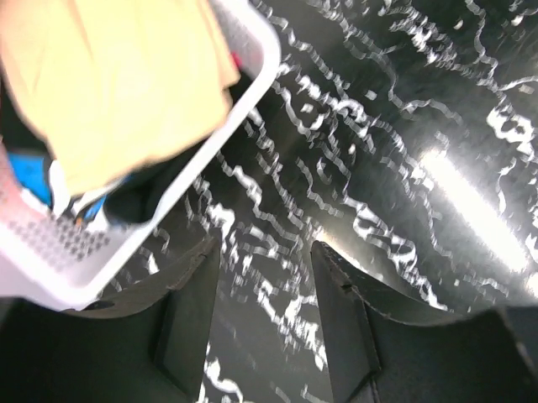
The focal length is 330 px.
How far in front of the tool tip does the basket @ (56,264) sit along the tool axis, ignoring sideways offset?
10.0 cm
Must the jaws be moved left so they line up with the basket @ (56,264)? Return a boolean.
true
